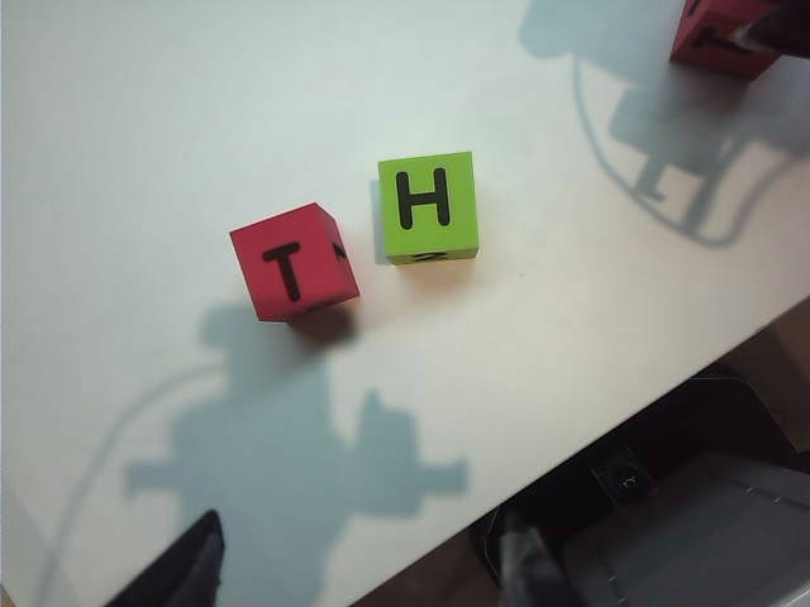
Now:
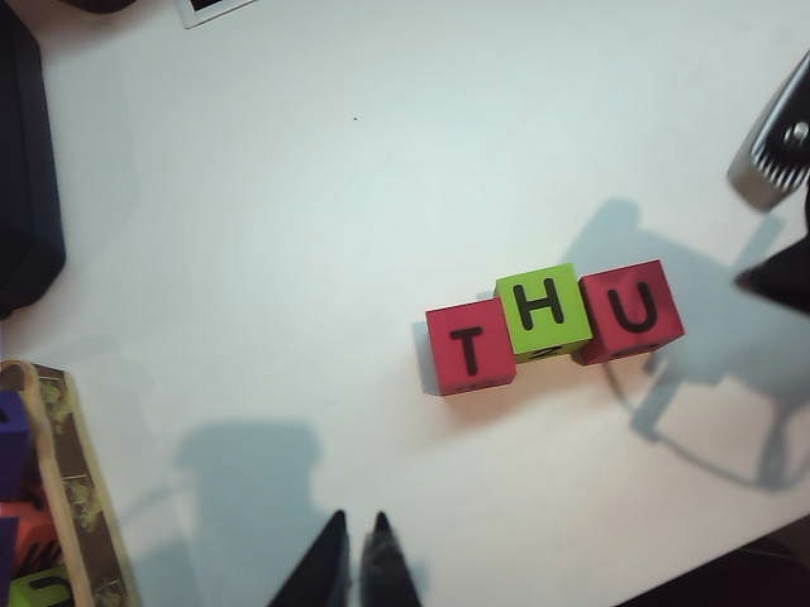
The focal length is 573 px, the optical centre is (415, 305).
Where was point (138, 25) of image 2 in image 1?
out of view
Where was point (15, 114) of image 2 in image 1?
out of view
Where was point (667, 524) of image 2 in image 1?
[545, 413]
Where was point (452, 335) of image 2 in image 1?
[265, 257]
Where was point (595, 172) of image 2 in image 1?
[425, 16]
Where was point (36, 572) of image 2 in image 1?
out of view
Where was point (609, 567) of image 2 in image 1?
[489, 468]
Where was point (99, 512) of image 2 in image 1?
out of view
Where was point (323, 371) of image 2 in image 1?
[148, 317]
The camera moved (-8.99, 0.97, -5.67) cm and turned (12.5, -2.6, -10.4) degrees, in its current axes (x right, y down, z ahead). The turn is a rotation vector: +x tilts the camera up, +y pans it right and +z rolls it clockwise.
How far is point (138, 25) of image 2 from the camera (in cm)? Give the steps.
Match in image 1: out of view, so can't triangulate
Depth ≈ 51.7 cm
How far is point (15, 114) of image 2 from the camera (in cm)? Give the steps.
Match in image 1: out of view, so can't triangulate
Depth ≈ 44.5 cm
